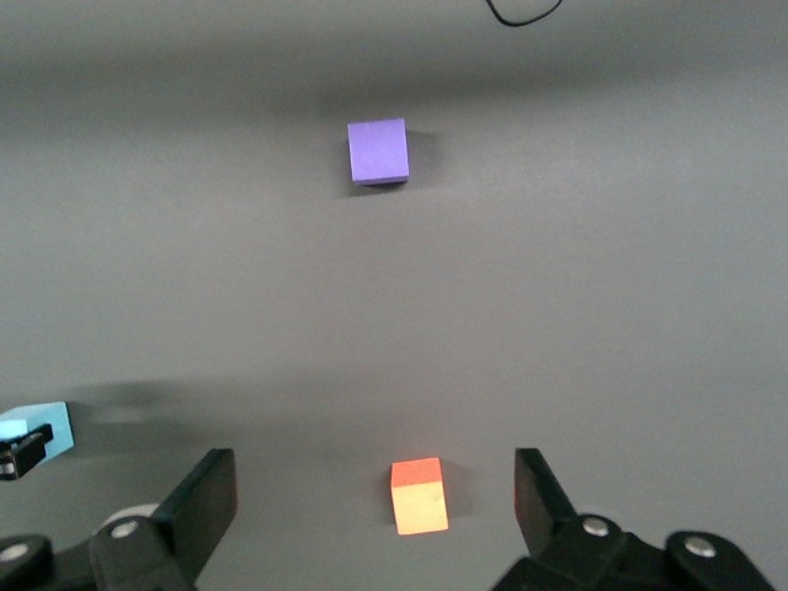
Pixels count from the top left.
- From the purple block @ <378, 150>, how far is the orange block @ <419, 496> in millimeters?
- roughly 400 millimetres
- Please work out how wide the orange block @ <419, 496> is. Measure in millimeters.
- roughly 63 millimetres
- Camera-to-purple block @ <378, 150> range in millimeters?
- roughly 514 millimetres
